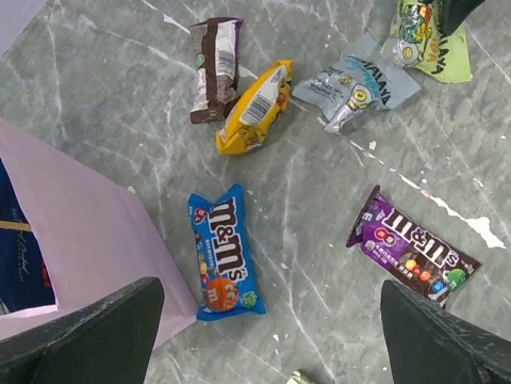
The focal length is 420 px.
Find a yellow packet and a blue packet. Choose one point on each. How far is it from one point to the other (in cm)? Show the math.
Yellow packet: at (264, 99), depth ≈ 39.4 cm
Blue packet: at (225, 261), depth ≈ 38.6 cm
Offset in the image plane ≈ 15.7 cm
Depth offset = 39.4 − 38.6 = 0.8 cm
Distance = √(offset in the image plane² + depth offset²) = √(15.7² + 0.8²) = 15.7 cm
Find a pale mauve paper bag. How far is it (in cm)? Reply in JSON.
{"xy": [97, 235], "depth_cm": 30.0}
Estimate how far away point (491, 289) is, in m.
0.36
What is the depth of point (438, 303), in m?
0.35
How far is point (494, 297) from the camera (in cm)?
36.1
